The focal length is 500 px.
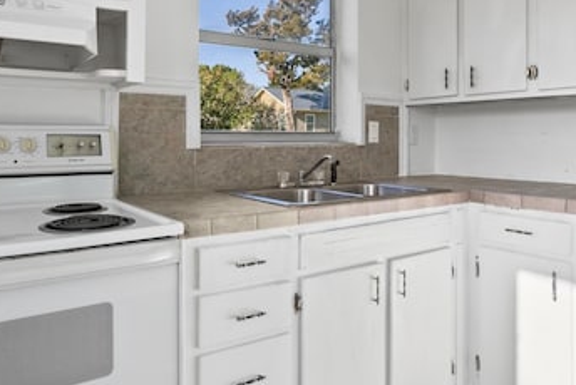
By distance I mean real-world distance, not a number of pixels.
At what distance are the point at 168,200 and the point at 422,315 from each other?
112 centimetres

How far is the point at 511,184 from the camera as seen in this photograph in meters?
2.53

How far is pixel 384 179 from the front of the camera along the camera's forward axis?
281 cm

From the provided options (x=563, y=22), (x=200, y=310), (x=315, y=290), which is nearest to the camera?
(x=200, y=310)

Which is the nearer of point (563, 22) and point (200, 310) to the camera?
point (200, 310)

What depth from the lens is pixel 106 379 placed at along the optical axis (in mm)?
1281

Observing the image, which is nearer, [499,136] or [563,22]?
[563,22]

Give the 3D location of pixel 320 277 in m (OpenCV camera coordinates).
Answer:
(0.11, 0.28, 1.76)

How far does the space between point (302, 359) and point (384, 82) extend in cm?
172

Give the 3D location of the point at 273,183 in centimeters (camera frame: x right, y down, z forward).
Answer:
(-7, -5, 240)

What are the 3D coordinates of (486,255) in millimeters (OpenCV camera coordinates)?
(833, 255, 2223)

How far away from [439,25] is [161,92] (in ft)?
5.24

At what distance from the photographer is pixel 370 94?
2804mm

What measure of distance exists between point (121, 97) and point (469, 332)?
5.86 feet

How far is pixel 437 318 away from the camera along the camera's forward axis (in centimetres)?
218

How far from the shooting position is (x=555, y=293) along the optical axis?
200 centimetres

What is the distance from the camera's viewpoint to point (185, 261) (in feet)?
4.65

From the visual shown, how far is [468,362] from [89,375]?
1683 millimetres

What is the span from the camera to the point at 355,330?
74.1 inches

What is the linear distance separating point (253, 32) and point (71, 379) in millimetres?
1795

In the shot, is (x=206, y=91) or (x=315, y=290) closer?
(x=315, y=290)

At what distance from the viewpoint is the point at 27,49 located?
5.25 feet

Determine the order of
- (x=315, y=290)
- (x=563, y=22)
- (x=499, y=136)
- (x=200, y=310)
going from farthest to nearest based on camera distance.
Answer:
1. (x=499, y=136)
2. (x=563, y=22)
3. (x=315, y=290)
4. (x=200, y=310)
